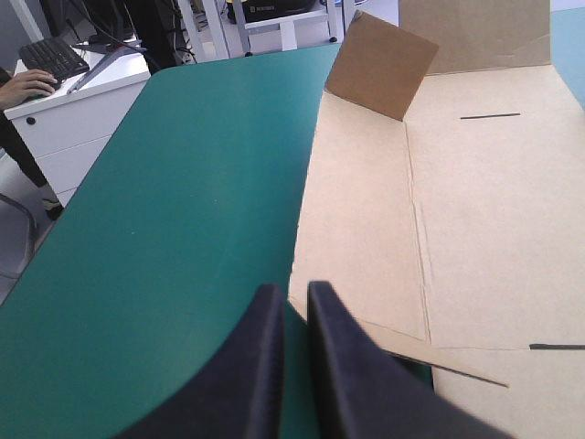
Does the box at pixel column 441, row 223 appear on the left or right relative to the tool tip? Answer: right
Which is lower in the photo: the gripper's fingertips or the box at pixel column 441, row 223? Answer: the gripper's fingertips
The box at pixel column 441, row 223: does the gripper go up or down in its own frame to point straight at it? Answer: down
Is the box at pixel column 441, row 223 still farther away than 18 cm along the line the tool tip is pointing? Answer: yes
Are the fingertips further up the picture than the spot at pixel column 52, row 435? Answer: yes
